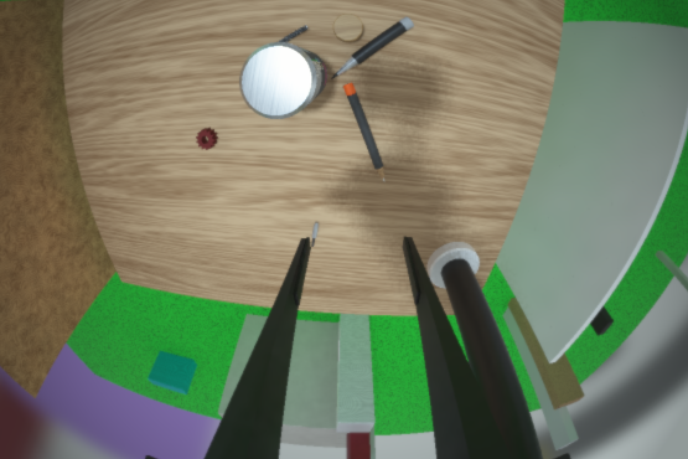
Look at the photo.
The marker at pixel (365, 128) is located 9 inches from the end effector's fingertips.
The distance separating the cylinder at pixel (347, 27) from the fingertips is 10 inches.
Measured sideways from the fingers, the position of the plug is 2 inches to the left.
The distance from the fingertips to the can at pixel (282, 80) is 6 inches.
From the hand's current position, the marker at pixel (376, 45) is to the right.
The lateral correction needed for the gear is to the left.
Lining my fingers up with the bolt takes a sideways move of 3 inches to the left.
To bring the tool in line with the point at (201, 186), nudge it left.
